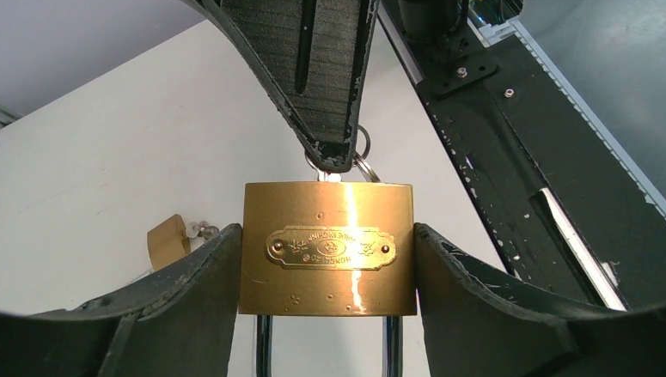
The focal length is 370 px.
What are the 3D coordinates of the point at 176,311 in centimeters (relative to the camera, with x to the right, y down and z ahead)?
(-3.4, 2.7, 7.9)

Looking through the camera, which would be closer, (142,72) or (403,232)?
(403,232)

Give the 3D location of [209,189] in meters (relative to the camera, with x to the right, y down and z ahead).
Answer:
(-0.153, 0.001, 0.456)

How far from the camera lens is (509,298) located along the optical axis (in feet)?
0.246

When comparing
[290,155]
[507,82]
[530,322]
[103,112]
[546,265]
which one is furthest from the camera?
[103,112]

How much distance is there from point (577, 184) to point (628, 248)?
63mm

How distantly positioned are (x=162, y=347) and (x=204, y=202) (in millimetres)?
397

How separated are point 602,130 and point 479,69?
131 millimetres

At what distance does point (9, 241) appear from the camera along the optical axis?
1.783 feet

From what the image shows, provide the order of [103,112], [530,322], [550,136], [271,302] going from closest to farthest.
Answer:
[530,322] < [271,302] < [550,136] < [103,112]

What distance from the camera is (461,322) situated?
3.53 inches

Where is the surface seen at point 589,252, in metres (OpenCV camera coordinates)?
(0.207, 0.051, 0.295)

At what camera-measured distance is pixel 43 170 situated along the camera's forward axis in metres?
0.589

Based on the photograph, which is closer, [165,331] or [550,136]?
[165,331]

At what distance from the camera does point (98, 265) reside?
46.4 cm

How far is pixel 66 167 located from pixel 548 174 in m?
0.656

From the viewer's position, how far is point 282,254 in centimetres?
13.6

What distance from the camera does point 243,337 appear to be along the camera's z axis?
36.3cm

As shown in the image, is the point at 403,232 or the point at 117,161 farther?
the point at 117,161

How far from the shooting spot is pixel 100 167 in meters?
0.544

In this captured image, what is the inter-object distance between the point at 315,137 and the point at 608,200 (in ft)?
0.941

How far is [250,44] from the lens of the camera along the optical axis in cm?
13.4

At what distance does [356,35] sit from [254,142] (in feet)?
1.120
